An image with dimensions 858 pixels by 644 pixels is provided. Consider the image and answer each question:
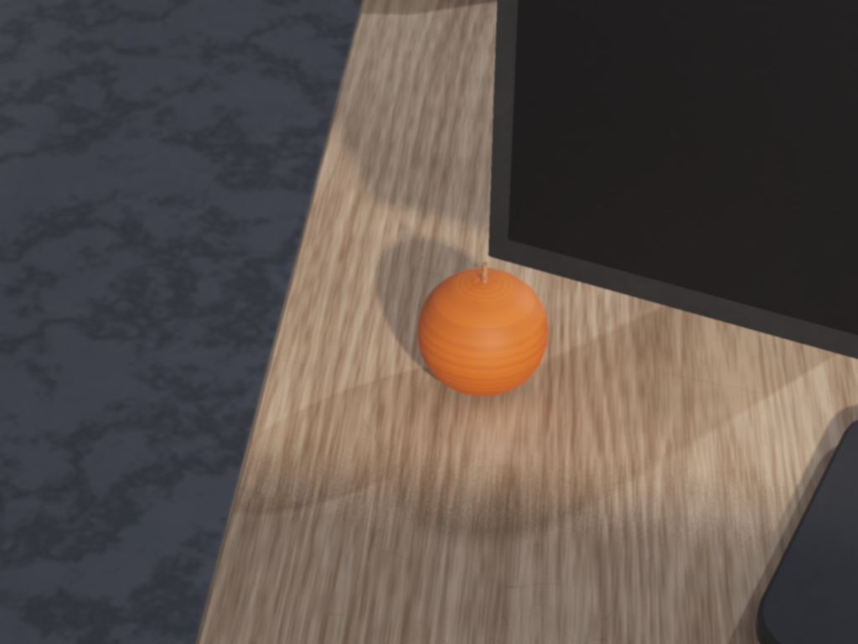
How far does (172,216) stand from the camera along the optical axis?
7.838 feet

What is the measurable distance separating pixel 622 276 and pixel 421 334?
0.12m

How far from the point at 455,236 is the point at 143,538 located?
1019 mm

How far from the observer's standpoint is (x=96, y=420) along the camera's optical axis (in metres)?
2.04

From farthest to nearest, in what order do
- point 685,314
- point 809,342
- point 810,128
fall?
point 685,314 > point 809,342 > point 810,128

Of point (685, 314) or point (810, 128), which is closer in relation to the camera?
point (810, 128)

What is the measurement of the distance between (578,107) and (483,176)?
29.5 cm

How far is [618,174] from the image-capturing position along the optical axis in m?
0.71

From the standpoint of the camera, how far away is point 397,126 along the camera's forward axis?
41.11 inches

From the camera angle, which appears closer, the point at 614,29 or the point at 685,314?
the point at 614,29

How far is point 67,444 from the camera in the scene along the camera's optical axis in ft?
6.59

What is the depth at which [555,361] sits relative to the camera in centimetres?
86.3

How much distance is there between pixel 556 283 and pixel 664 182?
0.21m

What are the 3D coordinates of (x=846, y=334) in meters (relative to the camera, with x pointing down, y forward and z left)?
(0.005, 0.706, -0.161)

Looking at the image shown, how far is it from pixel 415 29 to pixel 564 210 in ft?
1.43

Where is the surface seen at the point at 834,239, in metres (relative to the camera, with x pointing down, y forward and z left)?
(-0.031, 0.686, -0.151)

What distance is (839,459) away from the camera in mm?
791

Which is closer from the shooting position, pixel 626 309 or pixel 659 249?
pixel 659 249

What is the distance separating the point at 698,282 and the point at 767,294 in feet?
0.09

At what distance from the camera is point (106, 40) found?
2795 mm

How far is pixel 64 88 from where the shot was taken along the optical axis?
2670mm

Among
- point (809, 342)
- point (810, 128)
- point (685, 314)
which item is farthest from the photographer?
point (685, 314)

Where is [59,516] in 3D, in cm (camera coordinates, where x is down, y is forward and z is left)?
(20.2, 191.2, 38.5)
